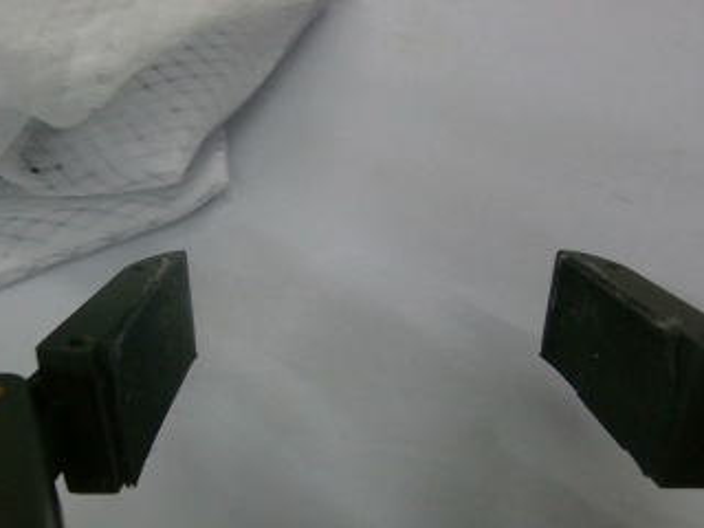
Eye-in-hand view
- Report the depth value at point column 579, row 38. I need it in centimetres.
= 16.6
- What is the depth value of point column 573, row 47 (centimetres)?
= 16.4
- Out of point column 298, row 86 and point column 326, row 331, which is closer in?
= point column 326, row 331
- Distance of point column 357, row 383 from the lens (centimetres)?
= 12.0
